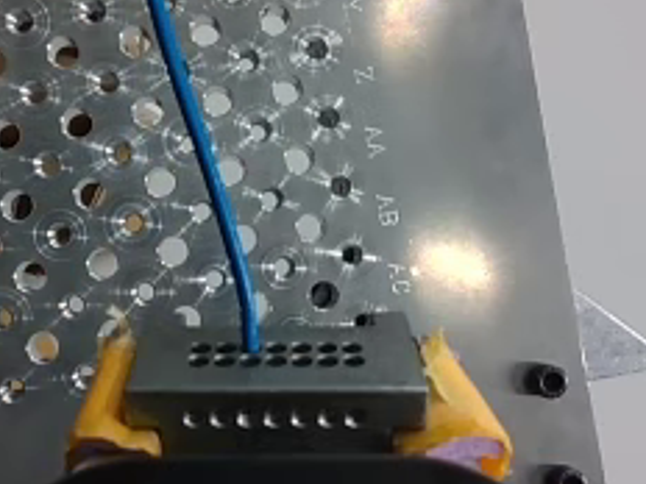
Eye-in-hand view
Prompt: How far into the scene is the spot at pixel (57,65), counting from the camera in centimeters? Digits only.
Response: 22.9

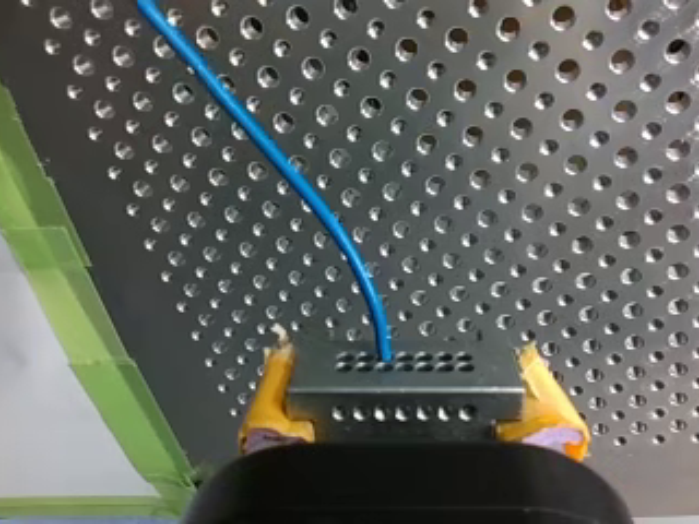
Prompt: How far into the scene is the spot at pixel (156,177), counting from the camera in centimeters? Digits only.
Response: 32.2

